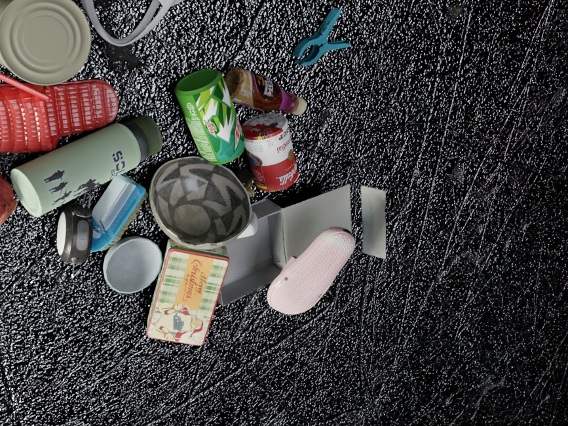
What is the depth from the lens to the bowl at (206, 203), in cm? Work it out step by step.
Edges: (149, 203), (250, 203)
True size parallel to the image plane ≈ 17.3 cm
Size in the image = 250 − 149 = 101 px
Focal length ≈ 600 px
Distance from the camera = focal length × true size / size in the image = 600 × 17.3 / 101 = 102.8 cm
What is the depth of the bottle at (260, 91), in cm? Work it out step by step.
Edges: (224, 78), (305, 111)
True size parallel to the image plane ≈ 15.4 cm
Size in the image = √((305 − 224)² + (111 − 78)²) = 87 px
Distance from the camera = focal length × true size / size in the image = 600 × 15.4 / 87 = 106.2 cm
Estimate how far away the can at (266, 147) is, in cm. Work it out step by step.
Edges: (263, 113), (279, 190)
True size parallel to the image plane ≈ 14.4 cm
Size in the image = √((279 − 263)² + (190 − 113)²) = 79 px
Distance from the camera = focal length × true size / size in the image = 600 × 14.4 / 79 = 109.4 cm
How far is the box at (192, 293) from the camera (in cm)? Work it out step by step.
Edges: (200, 250), (175, 342)
True size parallel to the image plane ≈ 17.5 cm
Size in the image = √((200 − 175)² + (342 − 250)²) = 95 px
Distance from the camera = focal length × true size / size in the image = 600 × 17.5 / 95 = 110.5 cm
